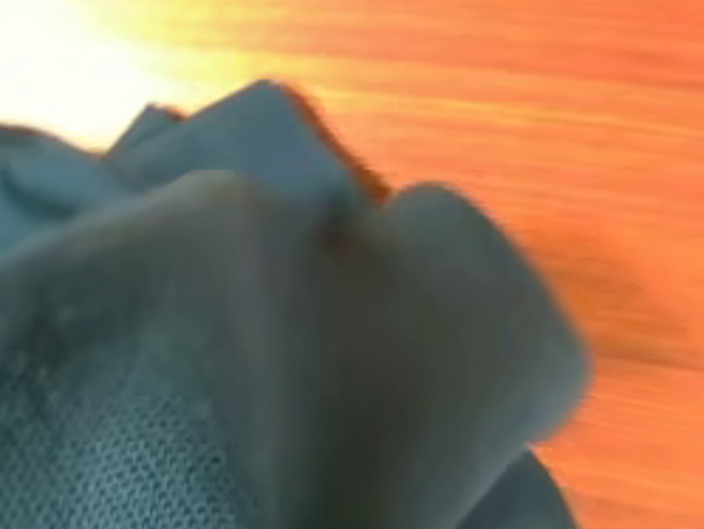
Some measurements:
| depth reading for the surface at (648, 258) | 13.5 inches |
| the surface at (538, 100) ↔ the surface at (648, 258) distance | 2.9 inches |
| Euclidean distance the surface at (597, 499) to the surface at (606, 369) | 1.9 inches |
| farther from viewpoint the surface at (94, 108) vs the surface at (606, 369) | the surface at (94, 108) |
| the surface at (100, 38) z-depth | 15.9 inches |
